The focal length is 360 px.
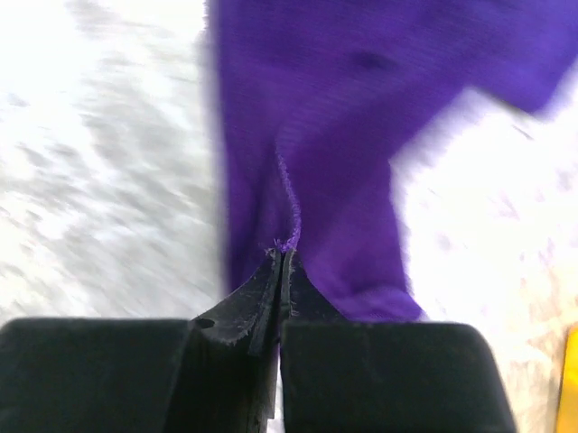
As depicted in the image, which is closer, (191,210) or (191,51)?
(191,51)

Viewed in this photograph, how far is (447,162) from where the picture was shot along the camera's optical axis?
0.750 feet

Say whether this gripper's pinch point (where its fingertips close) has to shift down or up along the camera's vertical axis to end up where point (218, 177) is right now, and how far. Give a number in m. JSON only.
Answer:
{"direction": "up", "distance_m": 0.038}

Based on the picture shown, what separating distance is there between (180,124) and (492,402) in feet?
0.542

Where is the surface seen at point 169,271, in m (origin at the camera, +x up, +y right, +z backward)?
(-0.031, -0.068, -0.191)

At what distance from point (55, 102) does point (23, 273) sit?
8.3cm

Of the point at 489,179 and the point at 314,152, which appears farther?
the point at 489,179

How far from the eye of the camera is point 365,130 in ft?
0.661

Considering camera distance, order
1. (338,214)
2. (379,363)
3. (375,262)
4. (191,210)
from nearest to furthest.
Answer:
(379,363), (191,210), (338,214), (375,262)

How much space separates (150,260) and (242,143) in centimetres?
7.8

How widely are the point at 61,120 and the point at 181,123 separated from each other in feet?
0.161

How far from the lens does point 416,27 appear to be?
0.617ft

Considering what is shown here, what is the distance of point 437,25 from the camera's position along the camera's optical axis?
0.628 ft

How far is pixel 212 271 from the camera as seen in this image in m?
0.199

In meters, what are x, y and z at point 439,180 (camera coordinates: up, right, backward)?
(0.022, 0.094, -0.232)

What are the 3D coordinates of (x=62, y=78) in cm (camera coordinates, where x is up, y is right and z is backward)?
(5.7, -9.7, -14.5)

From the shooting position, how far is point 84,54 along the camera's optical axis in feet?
0.475

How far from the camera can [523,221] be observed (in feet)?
0.902

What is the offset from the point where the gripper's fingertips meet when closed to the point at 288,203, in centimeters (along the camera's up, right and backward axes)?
(2.5, 0.1, -4.5)

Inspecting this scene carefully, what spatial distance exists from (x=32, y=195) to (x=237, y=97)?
0.336ft

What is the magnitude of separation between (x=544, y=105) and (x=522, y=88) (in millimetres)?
27

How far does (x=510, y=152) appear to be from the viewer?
0.244 m

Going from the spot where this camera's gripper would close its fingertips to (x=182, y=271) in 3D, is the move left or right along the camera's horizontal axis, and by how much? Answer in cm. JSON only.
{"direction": "left", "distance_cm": 5.7}

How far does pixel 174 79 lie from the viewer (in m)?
0.159

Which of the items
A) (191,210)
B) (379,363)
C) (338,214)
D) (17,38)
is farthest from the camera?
(338,214)

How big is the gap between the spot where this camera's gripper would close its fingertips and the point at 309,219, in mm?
61
